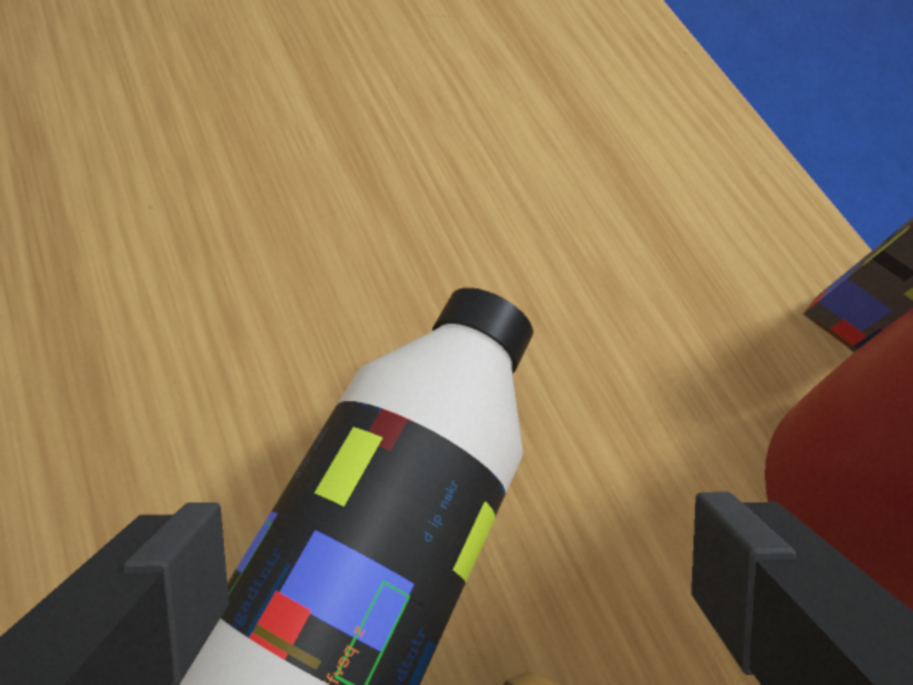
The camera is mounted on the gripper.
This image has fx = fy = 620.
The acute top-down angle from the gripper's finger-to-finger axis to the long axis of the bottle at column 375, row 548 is 63 deg.
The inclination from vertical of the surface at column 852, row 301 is 0 deg.
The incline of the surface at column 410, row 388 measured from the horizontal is 15 deg.
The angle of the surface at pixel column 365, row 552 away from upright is 84 deg.
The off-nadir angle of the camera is 25 deg.
